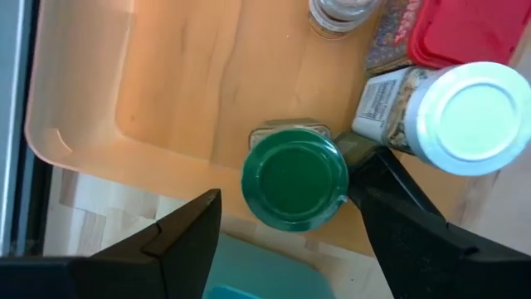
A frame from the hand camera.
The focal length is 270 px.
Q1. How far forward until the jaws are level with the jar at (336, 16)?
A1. 8.1cm

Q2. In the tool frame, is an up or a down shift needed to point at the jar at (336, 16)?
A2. up

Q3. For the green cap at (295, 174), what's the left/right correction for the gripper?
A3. right by 0.1cm

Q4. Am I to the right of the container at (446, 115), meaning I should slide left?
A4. nope

